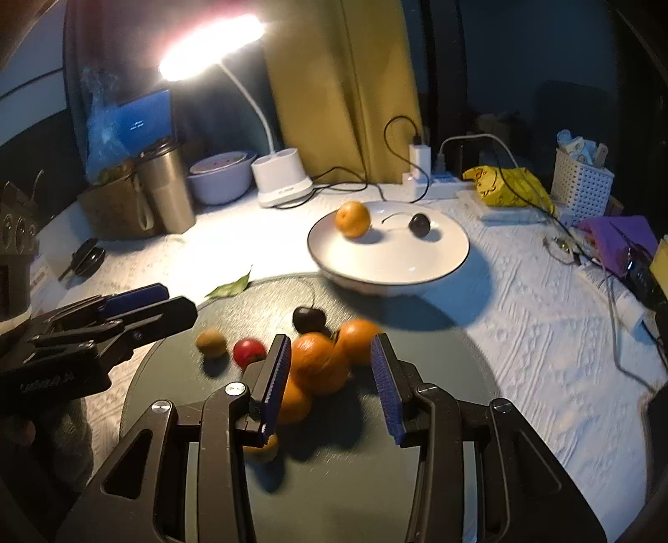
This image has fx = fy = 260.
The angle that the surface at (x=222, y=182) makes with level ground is 64°.
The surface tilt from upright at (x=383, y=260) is 89°.
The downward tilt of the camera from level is 39°.
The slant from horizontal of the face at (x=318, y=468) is 0°.
